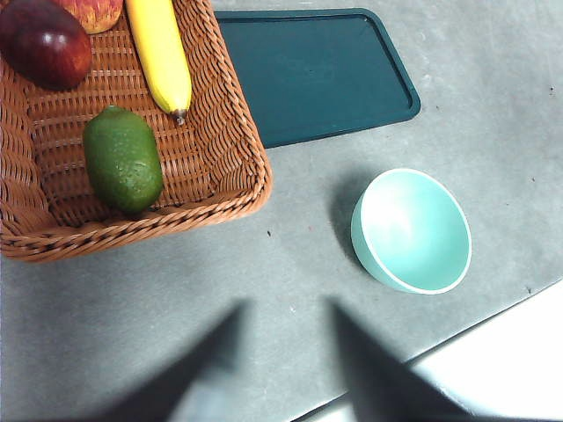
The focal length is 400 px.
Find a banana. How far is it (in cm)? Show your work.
Location: (160, 53)
Edges: (142, 65), (185, 54)
Span in the image = sqrt((185 - 142)^2 + (65 - 54)^2) = 44 px
Physical span ≈ 3.9 cm
Distance from the camera = focal length * physical span / span in the image = 400 * 3.9 / 44 = 35.5 cm
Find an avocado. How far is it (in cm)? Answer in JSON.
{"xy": [123, 158], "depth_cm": 28.4}
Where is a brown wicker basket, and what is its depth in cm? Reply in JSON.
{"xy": [237, 132], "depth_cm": 33.1}
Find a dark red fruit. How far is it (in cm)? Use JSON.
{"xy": [45, 48], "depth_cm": 28.9}
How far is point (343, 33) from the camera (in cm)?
49.4
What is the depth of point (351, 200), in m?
0.417
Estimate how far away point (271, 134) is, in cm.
40.2
